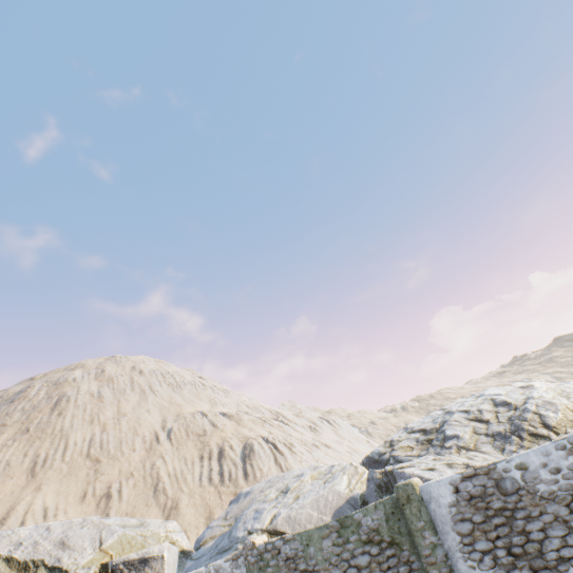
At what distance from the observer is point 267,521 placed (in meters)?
14.3

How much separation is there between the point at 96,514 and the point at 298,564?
3440cm

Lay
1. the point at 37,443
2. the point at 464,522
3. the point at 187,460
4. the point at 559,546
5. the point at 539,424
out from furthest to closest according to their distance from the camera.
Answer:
the point at 37,443, the point at 187,460, the point at 539,424, the point at 464,522, the point at 559,546

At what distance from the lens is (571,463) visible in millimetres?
8209

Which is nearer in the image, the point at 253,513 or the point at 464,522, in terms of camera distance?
the point at 464,522

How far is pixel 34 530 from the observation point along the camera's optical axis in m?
18.0

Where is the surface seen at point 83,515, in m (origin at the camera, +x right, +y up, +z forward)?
(-20.20, -23.01, 35.91)

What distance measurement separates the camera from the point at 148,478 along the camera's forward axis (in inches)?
1636

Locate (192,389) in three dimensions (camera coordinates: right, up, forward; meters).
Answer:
(-20.15, -22.58, 75.50)

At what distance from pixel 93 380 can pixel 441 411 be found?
68169 mm

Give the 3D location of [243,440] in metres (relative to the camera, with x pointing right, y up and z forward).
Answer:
(-5.80, -21.34, 48.04)

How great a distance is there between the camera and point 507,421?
16.0 metres

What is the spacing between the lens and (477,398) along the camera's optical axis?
2120 centimetres

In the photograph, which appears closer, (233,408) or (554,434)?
(554,434)

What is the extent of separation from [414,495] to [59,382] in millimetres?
76080

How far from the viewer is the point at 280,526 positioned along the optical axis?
1401cm

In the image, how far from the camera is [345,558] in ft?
34.7

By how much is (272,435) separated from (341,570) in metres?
42.2

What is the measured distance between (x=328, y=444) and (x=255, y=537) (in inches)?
1812

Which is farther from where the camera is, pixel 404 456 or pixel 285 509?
pixel 404 456

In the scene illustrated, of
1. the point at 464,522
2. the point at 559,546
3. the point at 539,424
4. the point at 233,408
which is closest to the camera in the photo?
the point at 559,546

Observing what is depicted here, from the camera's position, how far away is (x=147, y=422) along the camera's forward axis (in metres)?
56.3

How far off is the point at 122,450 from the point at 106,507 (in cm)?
1145
